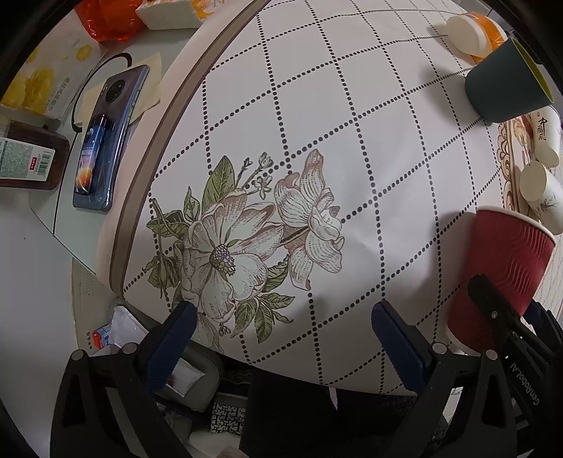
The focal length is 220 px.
Operator: Range to the spot at pixel (166, 262)? [inches] Roughly is fine. Format: JSON
Robot: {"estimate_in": 6}
Operator: What's the straight distance from the spot at pixel (391, 338) over to the spot at pixel (211, 161)? [inches] Roughly is fine. Format: JSON
Robot: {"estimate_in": 6}
Operator: distance camera the spot at pixel (391, 338)
[inches] Roughly is fine. Format: JSON
Robot: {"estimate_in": 3}
